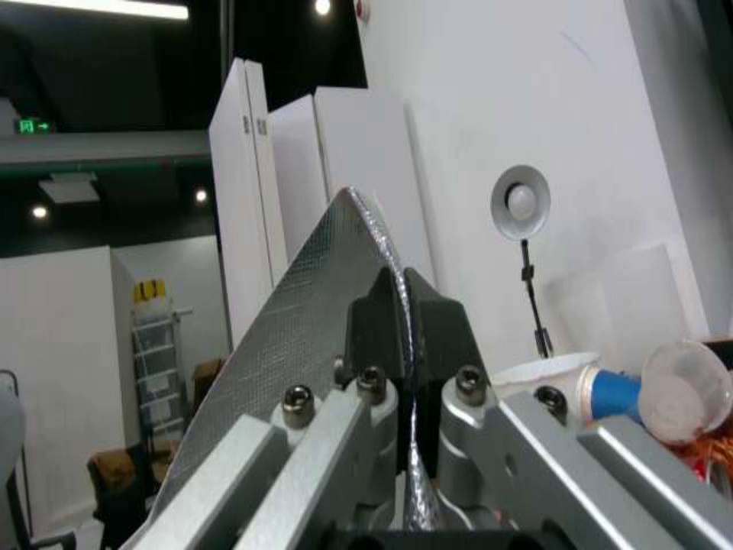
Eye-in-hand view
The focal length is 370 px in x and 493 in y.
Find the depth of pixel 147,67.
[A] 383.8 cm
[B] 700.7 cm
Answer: A
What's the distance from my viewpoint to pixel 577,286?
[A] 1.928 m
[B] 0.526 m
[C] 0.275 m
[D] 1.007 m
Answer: D
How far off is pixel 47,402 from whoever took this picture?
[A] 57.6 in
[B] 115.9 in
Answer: B
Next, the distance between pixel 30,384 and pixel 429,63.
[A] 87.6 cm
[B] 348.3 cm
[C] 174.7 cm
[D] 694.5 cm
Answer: B
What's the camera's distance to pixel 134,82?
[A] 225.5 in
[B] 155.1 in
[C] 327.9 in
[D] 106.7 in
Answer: B
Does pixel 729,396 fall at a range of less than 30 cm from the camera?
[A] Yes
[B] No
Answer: B
